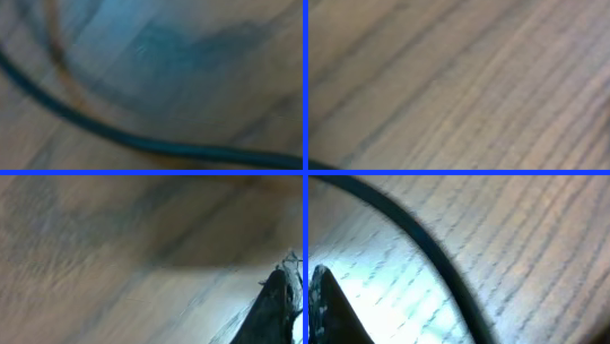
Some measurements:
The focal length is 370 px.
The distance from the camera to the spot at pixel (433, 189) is 13.6 cm.
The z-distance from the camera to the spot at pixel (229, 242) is 13.2 cm.
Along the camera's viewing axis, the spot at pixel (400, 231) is 13.6 cm out.
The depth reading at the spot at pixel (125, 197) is 12.8 cm.
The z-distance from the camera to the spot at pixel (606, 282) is 14.3 cm.
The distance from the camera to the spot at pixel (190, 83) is 12.8 cm.
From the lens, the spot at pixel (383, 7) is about 13.1 cm away.
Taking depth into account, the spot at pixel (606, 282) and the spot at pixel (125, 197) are 18.3 cm apart.
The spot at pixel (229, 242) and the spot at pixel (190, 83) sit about 5.8 cm from each other.
